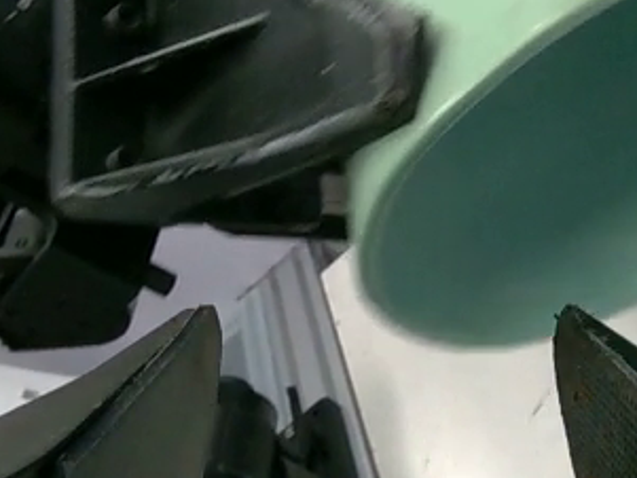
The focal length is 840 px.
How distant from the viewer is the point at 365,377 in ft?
1.99

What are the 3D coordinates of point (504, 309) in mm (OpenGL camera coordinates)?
(42, -16, -185)

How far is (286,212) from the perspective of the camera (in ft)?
0.61

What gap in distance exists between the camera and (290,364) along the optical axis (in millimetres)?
673

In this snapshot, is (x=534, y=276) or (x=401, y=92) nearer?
(x=401, y=92)

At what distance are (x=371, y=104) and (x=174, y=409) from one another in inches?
2.11

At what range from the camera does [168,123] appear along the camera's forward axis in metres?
0.17

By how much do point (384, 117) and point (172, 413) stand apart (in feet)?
0.17

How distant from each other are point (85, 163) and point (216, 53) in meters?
0.03

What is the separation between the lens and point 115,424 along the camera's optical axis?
0.331 feet

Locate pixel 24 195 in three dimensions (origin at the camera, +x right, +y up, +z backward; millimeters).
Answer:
(-98, 15, -287)

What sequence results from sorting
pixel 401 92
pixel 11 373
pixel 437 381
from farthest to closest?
pixel 437 381
pixel 11 373
pixel 401 92

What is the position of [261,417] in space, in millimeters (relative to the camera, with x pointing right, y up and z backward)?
(-32, -102, -483)

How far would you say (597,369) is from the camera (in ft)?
0.39

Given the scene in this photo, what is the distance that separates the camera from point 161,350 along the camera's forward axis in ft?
0.41

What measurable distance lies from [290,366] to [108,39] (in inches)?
20.66

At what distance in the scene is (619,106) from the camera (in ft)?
0.55

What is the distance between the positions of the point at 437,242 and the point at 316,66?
5.0 cm

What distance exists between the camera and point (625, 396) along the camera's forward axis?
10.4 centimetres

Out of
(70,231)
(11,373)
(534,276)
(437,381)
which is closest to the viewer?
(534,276)

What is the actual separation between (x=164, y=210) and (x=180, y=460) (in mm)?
50

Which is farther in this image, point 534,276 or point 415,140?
point 534,276
